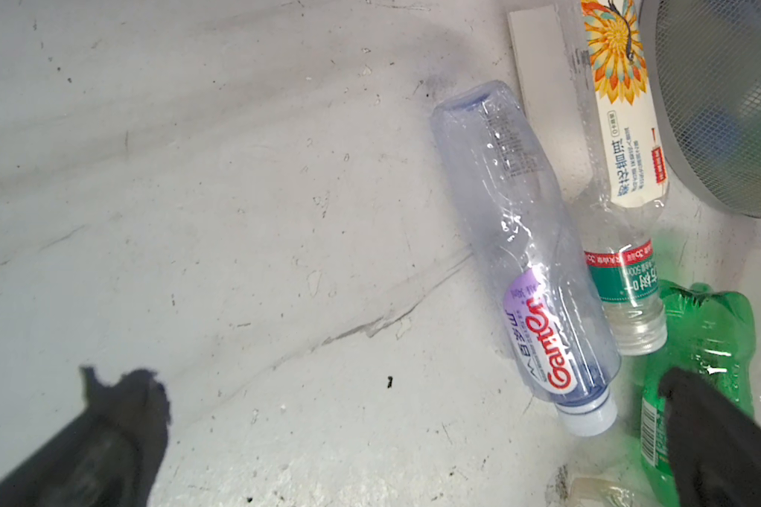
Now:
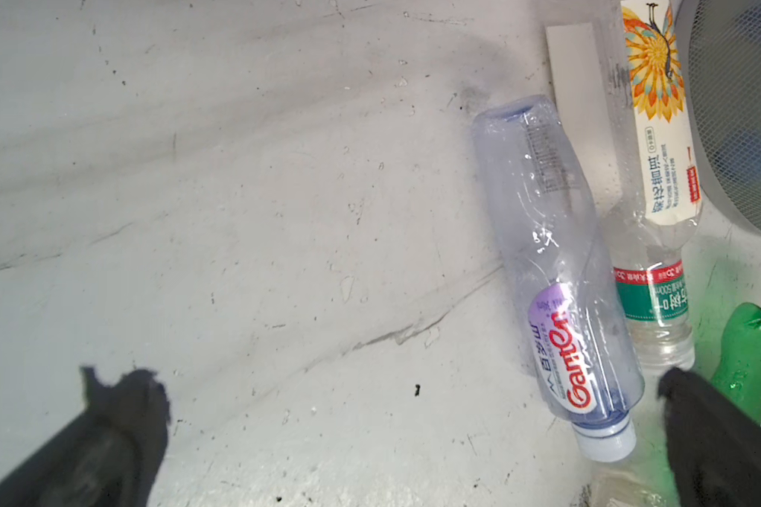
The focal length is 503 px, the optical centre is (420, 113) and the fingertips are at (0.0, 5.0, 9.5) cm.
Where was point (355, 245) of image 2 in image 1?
[321, 238]
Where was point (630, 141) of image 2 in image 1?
[594, 125]
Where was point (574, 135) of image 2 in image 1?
[539, 120]
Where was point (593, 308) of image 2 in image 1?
[566, 289]
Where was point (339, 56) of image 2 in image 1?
[299, 46]
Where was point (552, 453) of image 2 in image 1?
[529, 436]
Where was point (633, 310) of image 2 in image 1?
[606, 292]
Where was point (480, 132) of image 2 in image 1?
[440, 123]
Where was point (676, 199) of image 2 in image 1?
[641, 181]
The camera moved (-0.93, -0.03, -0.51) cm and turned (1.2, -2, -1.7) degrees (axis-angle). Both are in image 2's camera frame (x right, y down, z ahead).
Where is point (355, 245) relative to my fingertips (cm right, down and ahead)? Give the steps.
Same point in image 1: (321, 238)
Lens distortion: small
With the camera's turn undone = (321, 238) rotated by (-1.2, 2, 1.7) degrees = (335, 246)
Parallax in x = 335 - 355 = -20 px
Pixels from centre = 335 - 420 = -85 px
Depth = (focal length * move right - pixels from centre * move ahead) / parallax = (503 * (-0.93) - (-85) * (-0.51)) / (-20) = (-467.79 - 43.35) / (-20) = -511.14 / (-20) = 25.6 cm
Right of the camera ~ -3.3 cm
Down from the camera ~ 6.3 cm
From the fingertips = (right, down, depth) - fingertips = (-3.3, 6.3, 25.6) - (0.0, 5.0, 9.5) = (-3.3, 1.3, 16.1) cm
Between the fingers? no
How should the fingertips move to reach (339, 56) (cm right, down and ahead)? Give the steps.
Same point in image 1: (299, 46)
Lens distortion: small
With the camera's turn undone = (299, 46) rotated by (-1.2, 2, 1.7) degrees = (320, 54)
Parallax in x = 320 - 339 = -19 px
Pixels from centre = 320 - 420 = -100 px
Depth = (focal length * move right - pixels from centre * move ahead) / parallax = (503 * (-0.93) - (-100) * (-0.51)) / (-19) = (-467.79 - 51) / (-19) = -518.79 / (-19) = 27.3 cm
Right of the camera ~ -4.4 cm
Down from the camera ~ -2.9 cm
From the fingertips = (right, down, depth) - fingertips = (-4.4, -2.9, 27.3) - (0.0, 5.0, 9.5) = (-4.4, -7.9, 17.8) cm
Between the fingers? no
